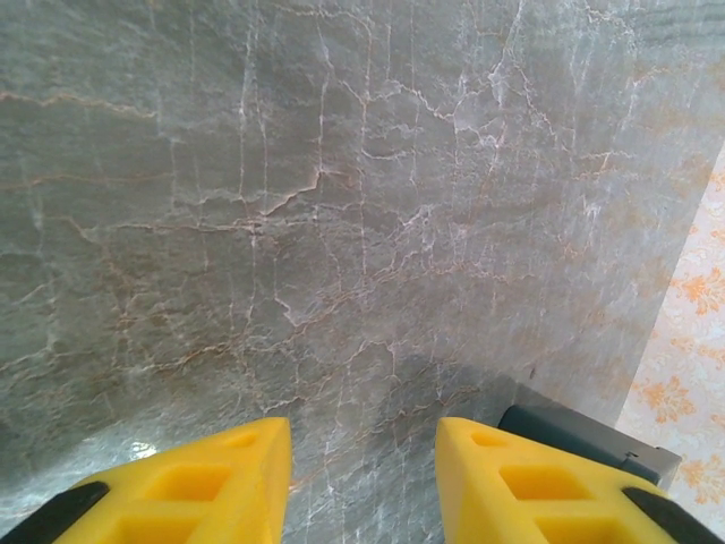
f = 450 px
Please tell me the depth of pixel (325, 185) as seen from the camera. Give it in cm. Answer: 11.5
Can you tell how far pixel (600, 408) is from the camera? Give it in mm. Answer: 441
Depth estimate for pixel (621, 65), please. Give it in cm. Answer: 23.1
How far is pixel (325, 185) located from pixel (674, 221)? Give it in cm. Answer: 45.8
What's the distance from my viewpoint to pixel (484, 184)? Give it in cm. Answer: 16.9
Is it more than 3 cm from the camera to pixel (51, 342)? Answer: Yes.
